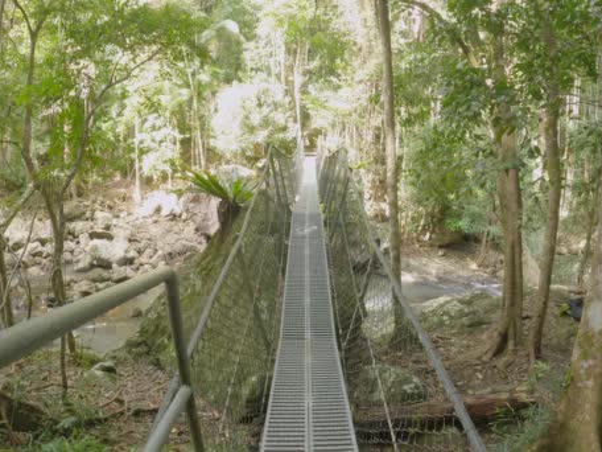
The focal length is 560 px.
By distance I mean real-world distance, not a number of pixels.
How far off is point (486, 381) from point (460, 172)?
163 centimetres

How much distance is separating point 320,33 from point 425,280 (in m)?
6.79

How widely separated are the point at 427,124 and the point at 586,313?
8079 mm

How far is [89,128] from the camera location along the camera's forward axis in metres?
4.63

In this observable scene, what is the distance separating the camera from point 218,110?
15.5 m

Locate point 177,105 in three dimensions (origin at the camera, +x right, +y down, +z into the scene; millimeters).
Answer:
(-3264, -3200, 14858)

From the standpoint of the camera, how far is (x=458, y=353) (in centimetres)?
459

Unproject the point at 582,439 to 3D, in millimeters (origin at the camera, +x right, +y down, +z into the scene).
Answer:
(1116, 844, 2174)

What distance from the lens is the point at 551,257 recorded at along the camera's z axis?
12.4 feet

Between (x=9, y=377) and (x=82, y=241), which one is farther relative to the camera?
(x=82, y=241)

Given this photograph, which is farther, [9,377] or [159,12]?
[159,12]

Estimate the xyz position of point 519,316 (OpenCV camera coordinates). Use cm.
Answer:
(165, 68, 417)

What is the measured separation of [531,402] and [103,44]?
4098 millimetres

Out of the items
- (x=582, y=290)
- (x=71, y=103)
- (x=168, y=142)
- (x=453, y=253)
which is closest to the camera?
(x=71, y=103)

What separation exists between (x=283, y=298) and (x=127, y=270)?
7.68 meters

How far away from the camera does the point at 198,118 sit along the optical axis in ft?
51.2

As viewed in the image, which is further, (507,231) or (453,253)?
(453,253)

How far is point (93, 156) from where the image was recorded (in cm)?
488

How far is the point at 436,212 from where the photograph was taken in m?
12.4

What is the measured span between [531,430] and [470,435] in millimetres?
1605

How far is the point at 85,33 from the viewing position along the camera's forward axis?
4370 mm

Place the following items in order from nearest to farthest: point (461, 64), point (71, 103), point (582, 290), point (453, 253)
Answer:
point (461, 64)
point (71, 103)
point (582, 290)
point (453, 253)

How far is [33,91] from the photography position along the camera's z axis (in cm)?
408
